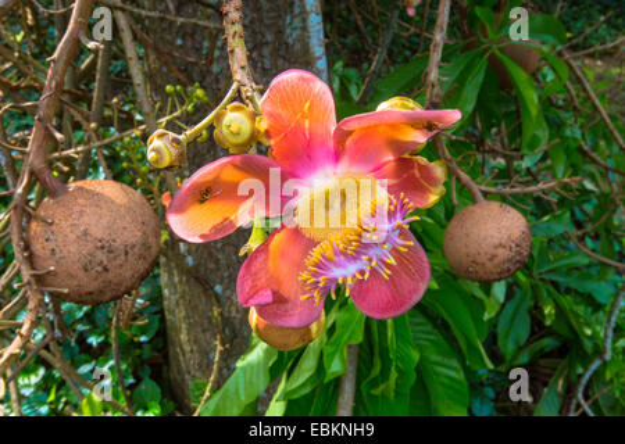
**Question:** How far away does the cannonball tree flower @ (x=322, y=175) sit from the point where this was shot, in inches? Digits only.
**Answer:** 12.2

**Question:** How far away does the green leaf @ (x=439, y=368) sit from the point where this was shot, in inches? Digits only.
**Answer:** 20.0

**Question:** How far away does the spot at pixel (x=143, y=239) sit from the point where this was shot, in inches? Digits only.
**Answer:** 12.3

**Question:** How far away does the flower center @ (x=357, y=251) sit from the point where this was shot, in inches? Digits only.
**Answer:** 11.6

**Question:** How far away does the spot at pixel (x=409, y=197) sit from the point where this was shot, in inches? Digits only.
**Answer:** 12.4

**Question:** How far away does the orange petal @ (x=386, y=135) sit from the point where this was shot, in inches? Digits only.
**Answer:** 11.6

